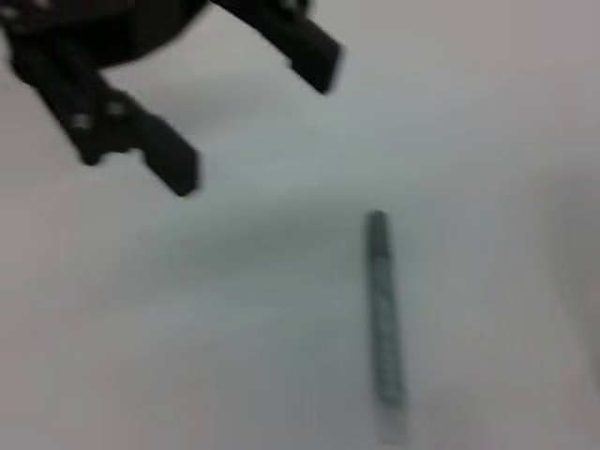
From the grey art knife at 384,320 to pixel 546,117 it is 19.9 cm.
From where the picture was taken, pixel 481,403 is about 26.9 cm away.
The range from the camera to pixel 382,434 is 26.2 cm.
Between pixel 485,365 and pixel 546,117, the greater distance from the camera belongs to pixel 546,117.
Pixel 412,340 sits 29.1 cm from the camera.
